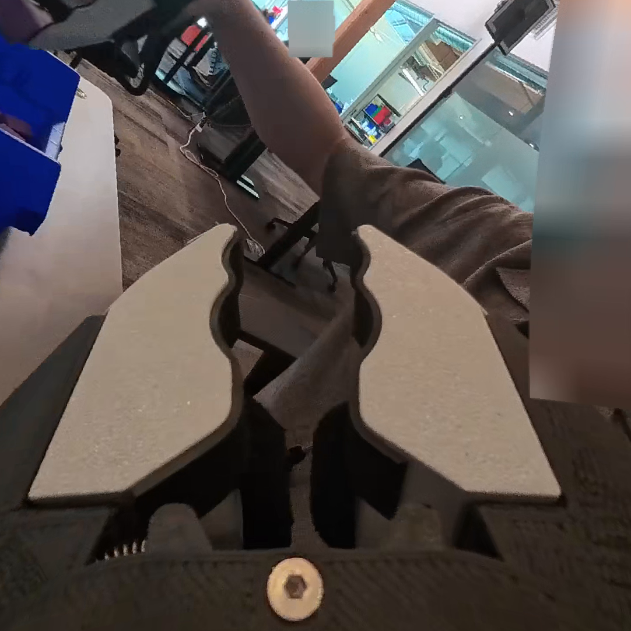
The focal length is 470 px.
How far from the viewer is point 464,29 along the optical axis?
4238 mm

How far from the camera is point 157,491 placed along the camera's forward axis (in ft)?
0.216

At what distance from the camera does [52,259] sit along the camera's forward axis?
0.420m

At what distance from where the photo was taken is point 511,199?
12.885ft

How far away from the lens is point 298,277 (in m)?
3.065

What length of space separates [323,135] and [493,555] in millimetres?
529

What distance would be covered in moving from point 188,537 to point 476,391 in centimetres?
4.8

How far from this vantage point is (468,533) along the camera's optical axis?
0.223 ft

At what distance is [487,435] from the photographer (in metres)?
0.073

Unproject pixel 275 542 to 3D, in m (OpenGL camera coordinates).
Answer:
(-0.032, -0.172, -0.387)

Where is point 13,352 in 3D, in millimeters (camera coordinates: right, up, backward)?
(-215, -24, -332)

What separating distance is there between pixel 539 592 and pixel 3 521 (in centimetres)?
6.3

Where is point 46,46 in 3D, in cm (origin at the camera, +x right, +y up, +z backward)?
(-18.6, 18.8, -30.1)

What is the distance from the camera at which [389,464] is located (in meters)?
0.072

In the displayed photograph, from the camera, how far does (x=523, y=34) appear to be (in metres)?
2.344
